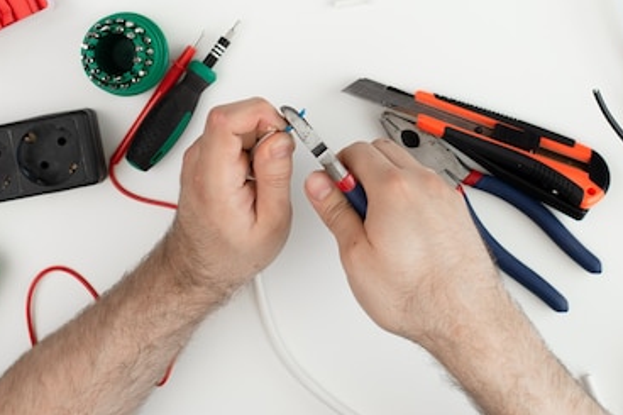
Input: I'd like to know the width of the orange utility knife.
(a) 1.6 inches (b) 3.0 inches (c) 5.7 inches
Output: a
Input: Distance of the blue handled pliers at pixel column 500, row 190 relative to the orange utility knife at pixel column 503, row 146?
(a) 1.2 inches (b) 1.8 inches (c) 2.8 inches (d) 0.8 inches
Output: a
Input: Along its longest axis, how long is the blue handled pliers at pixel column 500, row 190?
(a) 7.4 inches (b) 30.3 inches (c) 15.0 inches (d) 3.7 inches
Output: a
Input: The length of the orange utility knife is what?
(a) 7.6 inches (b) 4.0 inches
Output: a
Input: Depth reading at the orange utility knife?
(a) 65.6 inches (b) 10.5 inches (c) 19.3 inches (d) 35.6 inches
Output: d
